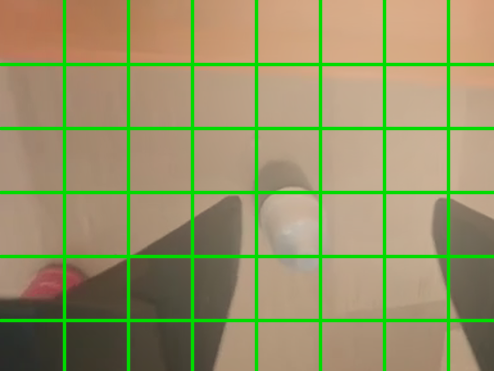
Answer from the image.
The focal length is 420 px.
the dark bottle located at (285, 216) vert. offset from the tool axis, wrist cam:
up: 0.6 cm
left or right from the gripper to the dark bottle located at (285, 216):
left
